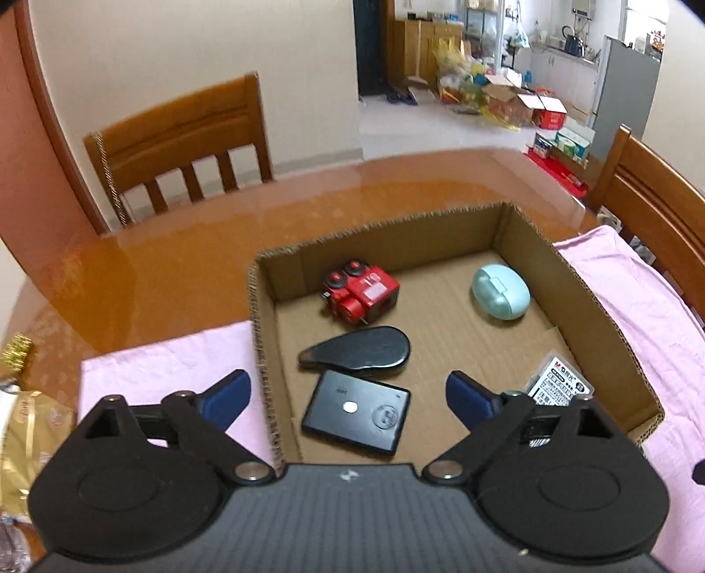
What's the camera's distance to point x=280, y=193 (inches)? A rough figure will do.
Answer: About 17 inches
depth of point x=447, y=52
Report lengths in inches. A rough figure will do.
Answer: About 104 inches
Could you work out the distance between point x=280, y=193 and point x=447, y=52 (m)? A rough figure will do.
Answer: About 3.46 meters
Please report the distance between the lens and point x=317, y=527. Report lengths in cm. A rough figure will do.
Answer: About 4 centimeters
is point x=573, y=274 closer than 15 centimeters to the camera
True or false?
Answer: False
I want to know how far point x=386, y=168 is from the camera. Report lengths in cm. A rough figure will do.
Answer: About 48 centimeters
